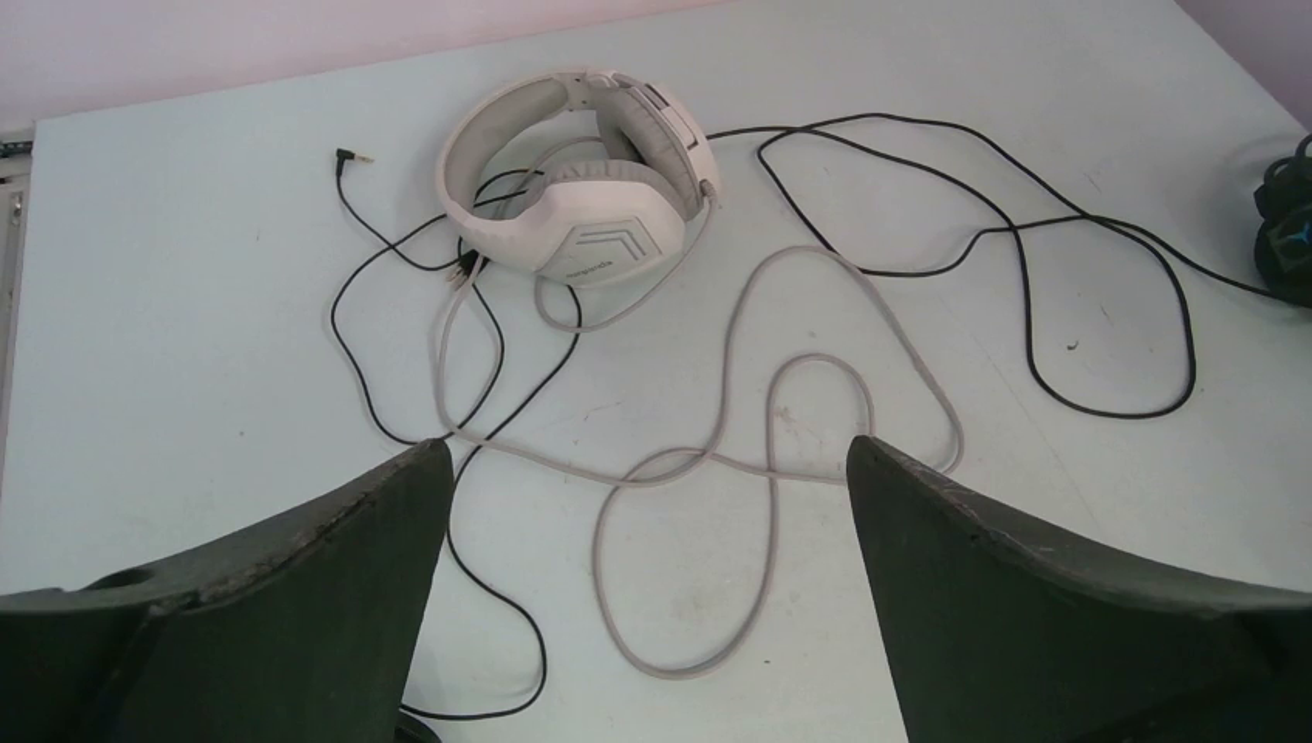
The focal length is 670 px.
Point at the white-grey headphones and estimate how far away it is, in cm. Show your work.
Pixel: (594, 231)
Endpoints: (463, 236), (694, 120)
Span in the image = √((694 − 463)² + (236 − 120)²) = 258 px
Real span ≈ 18.0 cm
Distance from the camera = focal length × real span ÷ span in the image = 670 × 18.0 ÷ 258 = 46.7 cm
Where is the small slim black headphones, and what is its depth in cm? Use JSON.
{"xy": [1281, 251], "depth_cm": 51.6}
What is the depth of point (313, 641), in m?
0.088
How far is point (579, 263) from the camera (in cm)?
45.5
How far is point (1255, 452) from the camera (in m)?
0.477
